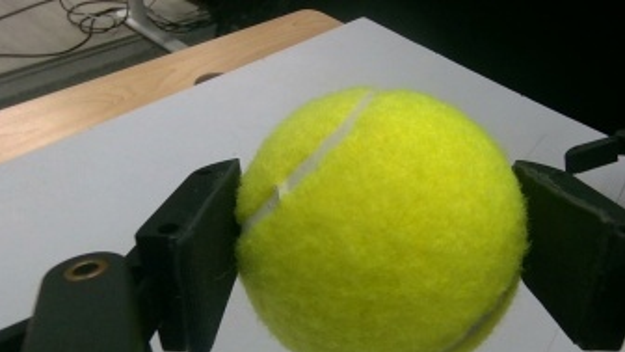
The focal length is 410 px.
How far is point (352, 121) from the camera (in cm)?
8.4
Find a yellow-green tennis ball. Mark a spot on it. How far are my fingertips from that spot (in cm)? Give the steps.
Where the fingertips would meet: at (367, 206), depth ≈ 10.8 cm
Yellow-green tennis ball: at (380, 207), depth ≈ 7.8 cm
Ahead = object depth − fingertip depth = 7.8 − 10.8 = -3.0 cm
Right of the fingertips ≈ 0.1 cm
Down from the fingertips ≈ 0.2 cm
Straight-line distance = √(ahead² + right² + down²) = √((-3.0)² + 0.1² + 0.2²) = 3.0 cm
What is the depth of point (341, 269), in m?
0.080
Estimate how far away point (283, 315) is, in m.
0.090
